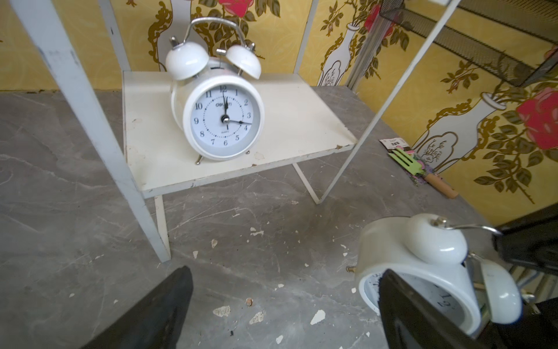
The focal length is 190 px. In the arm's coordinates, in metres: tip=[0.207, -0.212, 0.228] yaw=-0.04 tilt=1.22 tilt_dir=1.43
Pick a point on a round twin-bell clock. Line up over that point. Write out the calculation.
Round twin-bell clock: pixel (216, 102)
Spot straight below the gripper: (237, 329)
Offset right in the image ≈ -0.058 m
Offset up in the image ≈ 0.128 m
Image right, in the arm's axes = (cos(yaw), sin(yaw)) = (cos(-0.04), sin(-0.04)) = (0.999, -0.040)
Image up, in the arm's axes = (-sin(yaw), cos(yaw)) = (0.040, 0.999)
Move = offset right × image right + offset up × image up = -0.058 × (0.999, -0.040) + 0.128 × (0.040, 0.999) = (-0.053, 0.130) m
New position = tip + move = (0.207, -0.212) + (-0.053, 0.130) = (0.154, -0.082) m
Distance to move = √((-0.053)² + 0.130²) = 0.140 m
Already lined up (within 0.02 m)? 0.140 ≥ 0.02, so no
